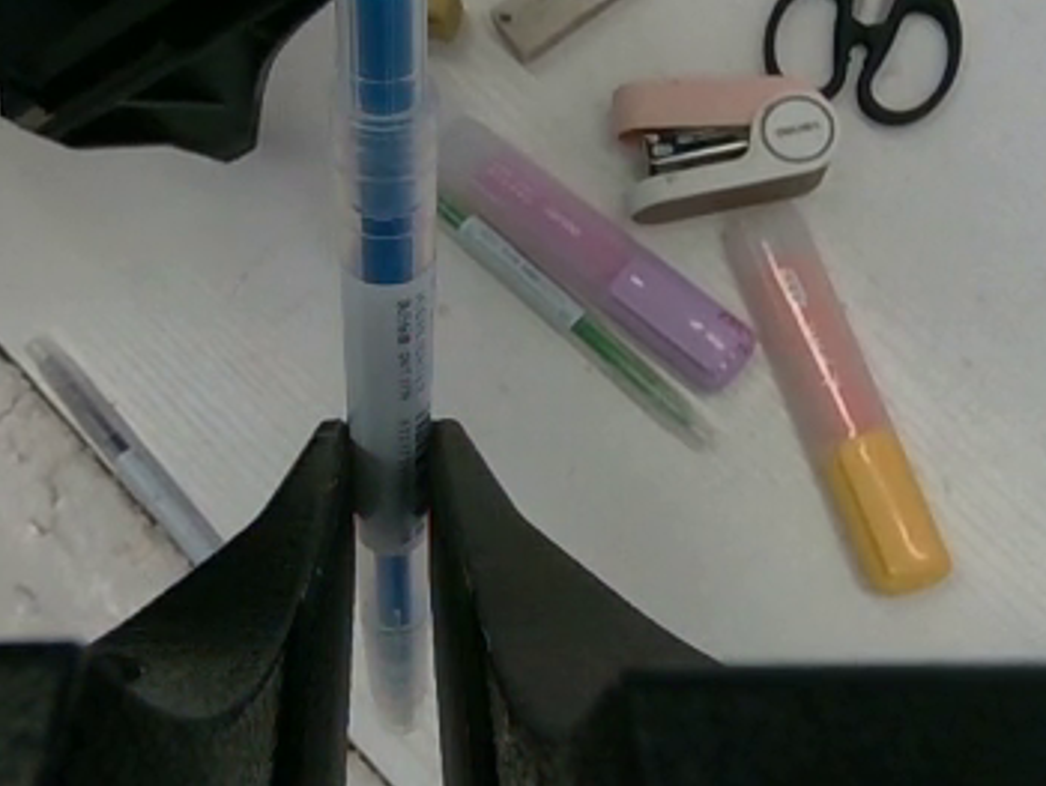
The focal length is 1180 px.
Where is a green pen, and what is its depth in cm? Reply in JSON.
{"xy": [482, 243], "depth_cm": 37.4}
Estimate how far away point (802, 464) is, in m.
0.349
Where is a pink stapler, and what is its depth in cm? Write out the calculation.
Pixel: (727, 141)
Edge pixels: (642, 153), (833, 118)
Span in the image = √((833 − 642)² + (153 − 118)²) = 194 px
Actual span ≈ 5.6 cm
Depth = focal length × actual span ÷ span in the image = 1180 × 5.6 ÷ 194 = 34.1 cm
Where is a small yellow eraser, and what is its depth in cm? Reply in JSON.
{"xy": [449, 22], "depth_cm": 38.7}
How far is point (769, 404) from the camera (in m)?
0.354
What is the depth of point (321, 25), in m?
0.408
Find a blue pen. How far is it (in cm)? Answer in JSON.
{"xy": [384, 97], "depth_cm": 10.8}
